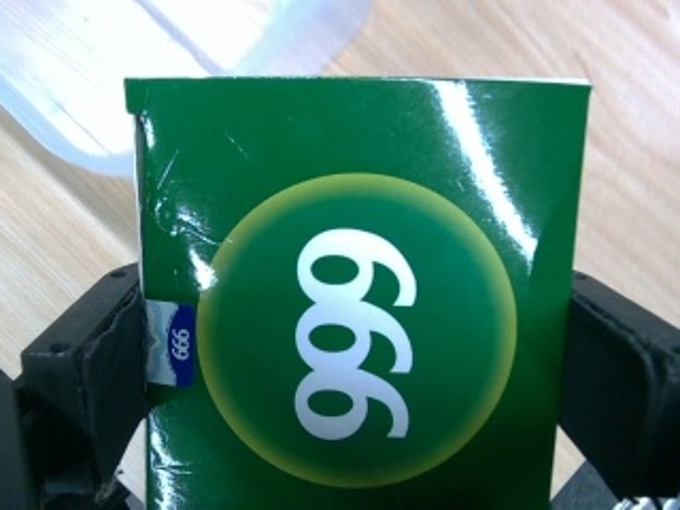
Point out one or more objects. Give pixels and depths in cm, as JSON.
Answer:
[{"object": "green carton", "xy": [360, 296], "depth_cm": 7.8}]

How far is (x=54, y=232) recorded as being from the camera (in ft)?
0.79

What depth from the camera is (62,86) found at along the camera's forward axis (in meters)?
0.25

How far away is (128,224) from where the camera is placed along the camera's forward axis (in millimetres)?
248

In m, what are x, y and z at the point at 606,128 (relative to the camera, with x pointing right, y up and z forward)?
(0.156, 0.075, 0.286)

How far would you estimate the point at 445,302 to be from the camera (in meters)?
0.08

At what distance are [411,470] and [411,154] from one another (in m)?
0.06

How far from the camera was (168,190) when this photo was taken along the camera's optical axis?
7.4cm

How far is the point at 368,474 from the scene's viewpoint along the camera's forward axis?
3.24 inches

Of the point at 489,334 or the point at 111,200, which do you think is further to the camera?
the point at 111,200

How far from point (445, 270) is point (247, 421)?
43 mm

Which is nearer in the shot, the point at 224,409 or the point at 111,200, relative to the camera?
the point at 224,409

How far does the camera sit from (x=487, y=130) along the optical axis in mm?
76

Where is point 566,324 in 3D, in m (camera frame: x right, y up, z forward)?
(0.038, -0.012, 0.082)

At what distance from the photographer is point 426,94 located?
7.4cm

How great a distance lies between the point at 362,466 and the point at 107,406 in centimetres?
4.4

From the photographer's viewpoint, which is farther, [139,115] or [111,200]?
[111,200]

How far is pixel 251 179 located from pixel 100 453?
0.05 metres
